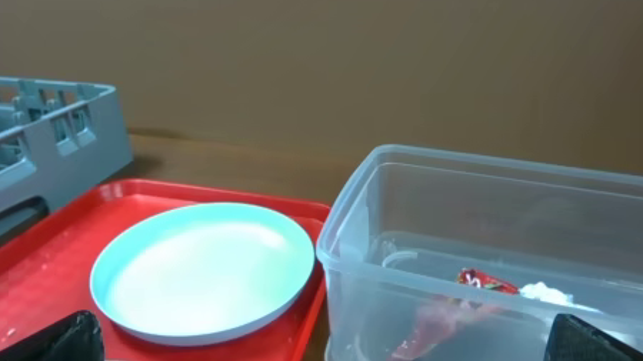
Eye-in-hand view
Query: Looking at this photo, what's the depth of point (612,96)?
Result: 0.515 m.
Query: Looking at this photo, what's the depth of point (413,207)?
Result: 0.418 m.
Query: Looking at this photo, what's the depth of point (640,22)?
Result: 0.475 m.
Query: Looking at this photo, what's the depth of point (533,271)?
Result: 0.402 m.
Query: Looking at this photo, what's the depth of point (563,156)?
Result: 0.560 m.
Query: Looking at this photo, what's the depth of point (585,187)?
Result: 0.366 m.
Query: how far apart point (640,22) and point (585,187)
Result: 0.239 m.
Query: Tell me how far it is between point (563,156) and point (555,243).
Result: 0.209 m.
